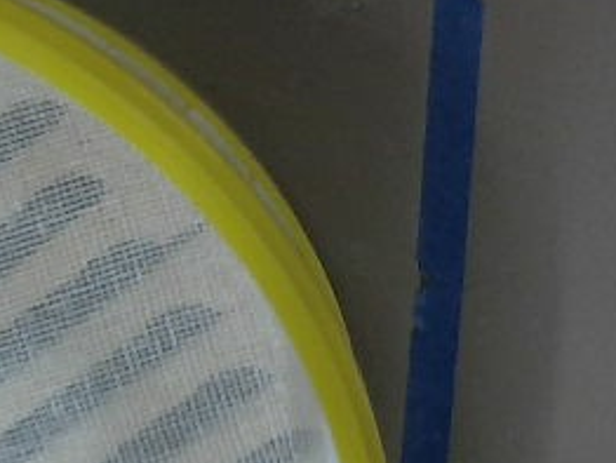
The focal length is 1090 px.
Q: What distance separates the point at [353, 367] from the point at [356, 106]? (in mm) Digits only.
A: 64
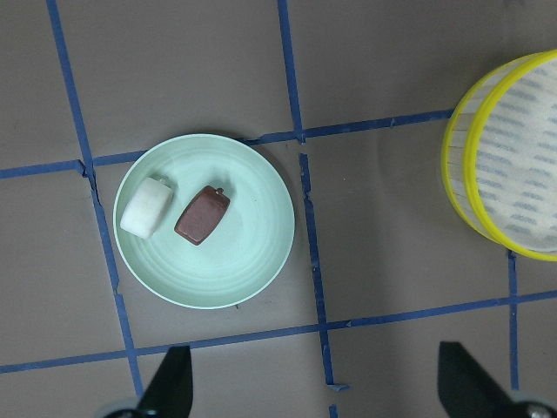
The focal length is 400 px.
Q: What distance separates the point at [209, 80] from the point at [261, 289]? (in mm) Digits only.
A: 243
